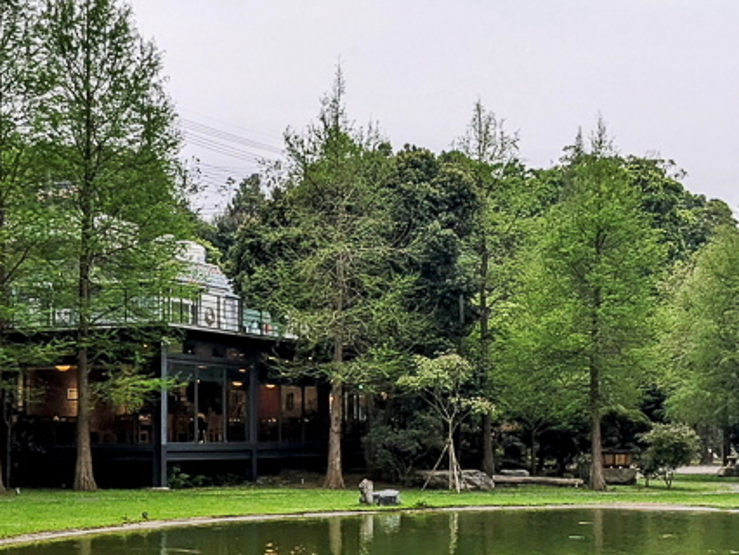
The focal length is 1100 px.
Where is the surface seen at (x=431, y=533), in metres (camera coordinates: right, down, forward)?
(1.14, 4.73, 20.11)

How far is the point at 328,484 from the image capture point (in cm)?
3135

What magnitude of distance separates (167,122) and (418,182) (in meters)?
8.31

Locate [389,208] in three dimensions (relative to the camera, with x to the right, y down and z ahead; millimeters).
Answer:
(562, -2013, 33893)

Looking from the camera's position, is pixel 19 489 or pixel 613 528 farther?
pixel 19 489

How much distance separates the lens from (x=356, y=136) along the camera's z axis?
112ft

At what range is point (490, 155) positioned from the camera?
114 ft

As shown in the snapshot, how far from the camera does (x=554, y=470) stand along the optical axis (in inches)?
1402

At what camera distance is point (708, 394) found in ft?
128

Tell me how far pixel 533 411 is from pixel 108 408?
12.8 metres

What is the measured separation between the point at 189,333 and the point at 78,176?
5.58 meters

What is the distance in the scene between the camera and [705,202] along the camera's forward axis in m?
72.9

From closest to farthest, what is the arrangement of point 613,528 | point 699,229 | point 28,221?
point 613,528 → point 28,221 → point 699,229

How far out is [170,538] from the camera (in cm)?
1877

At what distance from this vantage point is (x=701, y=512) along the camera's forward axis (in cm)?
2459

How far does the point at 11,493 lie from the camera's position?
26951 mm

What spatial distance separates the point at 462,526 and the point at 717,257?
907 inches

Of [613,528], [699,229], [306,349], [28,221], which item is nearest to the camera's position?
[613,528]

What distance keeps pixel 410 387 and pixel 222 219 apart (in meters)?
23.3

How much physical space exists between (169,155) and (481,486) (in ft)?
41.3

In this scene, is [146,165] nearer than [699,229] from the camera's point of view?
Yes

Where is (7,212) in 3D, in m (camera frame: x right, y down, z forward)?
(-9.53, -1.71, 28.85)
